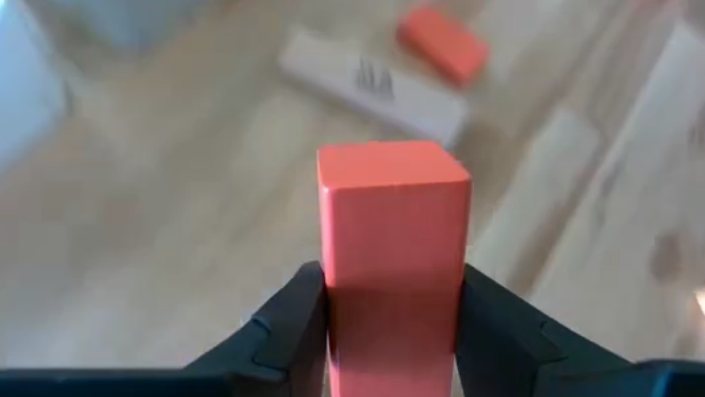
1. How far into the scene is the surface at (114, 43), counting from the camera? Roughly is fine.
0.25 m.
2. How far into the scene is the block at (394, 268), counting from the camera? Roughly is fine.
0.09 m.
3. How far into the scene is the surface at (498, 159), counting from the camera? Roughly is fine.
0.28 m.
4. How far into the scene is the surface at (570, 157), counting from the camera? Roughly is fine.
0.28 m.
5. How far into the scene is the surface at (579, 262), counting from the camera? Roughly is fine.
0.26 m.
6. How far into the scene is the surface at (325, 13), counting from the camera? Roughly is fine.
0.30 m.
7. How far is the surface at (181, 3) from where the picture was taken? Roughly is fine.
0.26 m.
